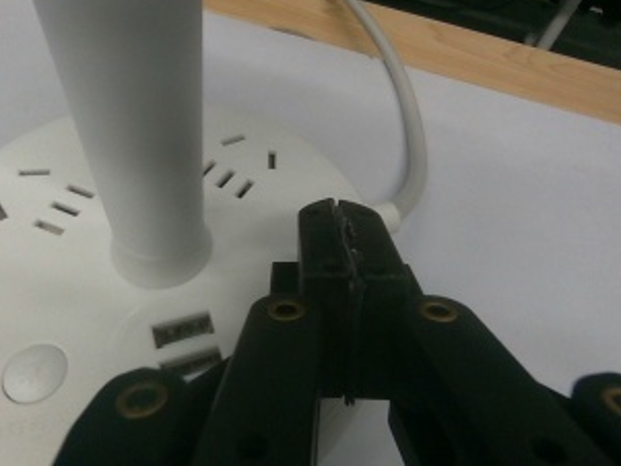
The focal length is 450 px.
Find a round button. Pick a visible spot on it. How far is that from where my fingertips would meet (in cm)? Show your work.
Where the fingertips would meet: at (325, 244), depth: about 11.2 cm
Round button: at (36, 374), depth: about 9.1 cm
Forward = object depth - fingertip depth = 9.1 - 11.2 = -2.1 cm
Right of the fingertips: about -6.0 cm
Down from the fingertips: about 2.5 cm
Distance = sqrt(forward^2 + right^2 + down^2) = sqrt((-2.1)^2 + (-6.0)^2 + 2.5^2) = 6.8 cm
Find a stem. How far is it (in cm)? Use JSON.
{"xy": [133, 106], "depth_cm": 6.8}
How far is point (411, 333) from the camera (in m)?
0.07
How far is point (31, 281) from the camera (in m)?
0.10
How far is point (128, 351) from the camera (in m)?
0.10
